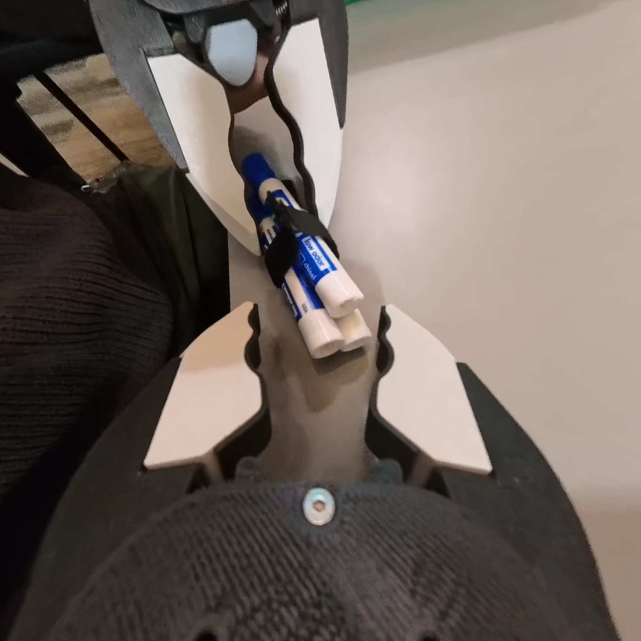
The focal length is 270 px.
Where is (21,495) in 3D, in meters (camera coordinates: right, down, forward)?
(-0.179, 0.105, 0.161)

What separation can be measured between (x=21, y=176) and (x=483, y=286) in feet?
1.156

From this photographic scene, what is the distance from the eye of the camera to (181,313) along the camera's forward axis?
24.2 cm

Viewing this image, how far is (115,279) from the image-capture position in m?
0.180

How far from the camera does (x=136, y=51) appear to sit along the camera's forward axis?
0.343 feet

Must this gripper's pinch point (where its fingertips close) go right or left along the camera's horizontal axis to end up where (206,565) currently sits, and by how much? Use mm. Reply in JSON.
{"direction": "left", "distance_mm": 18}

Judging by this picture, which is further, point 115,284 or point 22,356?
point 115,284

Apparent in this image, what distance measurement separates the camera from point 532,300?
0.149 meters

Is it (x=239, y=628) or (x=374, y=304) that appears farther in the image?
(x=374, y=304)

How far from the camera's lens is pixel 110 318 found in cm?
18.6

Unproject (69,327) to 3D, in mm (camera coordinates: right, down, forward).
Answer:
(-147, 4, 158)

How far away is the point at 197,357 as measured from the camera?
91 millimetres

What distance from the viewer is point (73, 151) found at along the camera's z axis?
1335 millimetres

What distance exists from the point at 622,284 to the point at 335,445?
177 mm

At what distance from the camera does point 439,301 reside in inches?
6.17

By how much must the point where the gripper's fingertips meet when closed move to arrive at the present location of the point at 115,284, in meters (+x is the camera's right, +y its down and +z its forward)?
(-0.137, -0.017, 0.033)

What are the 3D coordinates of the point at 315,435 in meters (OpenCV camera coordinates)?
(-0.002, 0.062, 0.145)

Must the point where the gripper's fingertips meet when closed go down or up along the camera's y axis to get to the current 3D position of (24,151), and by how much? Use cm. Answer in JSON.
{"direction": "up", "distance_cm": 18.2}

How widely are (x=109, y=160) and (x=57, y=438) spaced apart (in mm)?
1616

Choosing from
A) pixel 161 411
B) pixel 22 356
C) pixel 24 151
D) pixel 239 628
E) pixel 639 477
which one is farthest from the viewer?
pixel 24 151

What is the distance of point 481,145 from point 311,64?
129 millimetres

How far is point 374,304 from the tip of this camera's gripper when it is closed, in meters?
0.036

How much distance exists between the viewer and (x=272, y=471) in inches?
5.61

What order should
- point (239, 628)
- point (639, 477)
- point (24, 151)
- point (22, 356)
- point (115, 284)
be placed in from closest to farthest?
point (239, 628)
point (639, 477)
point (22, 356)
point (115, 284)
point (24, 151)

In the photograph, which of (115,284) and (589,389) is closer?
(589,389)

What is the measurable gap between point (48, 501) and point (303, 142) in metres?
0.268

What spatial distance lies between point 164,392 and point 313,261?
0.082m
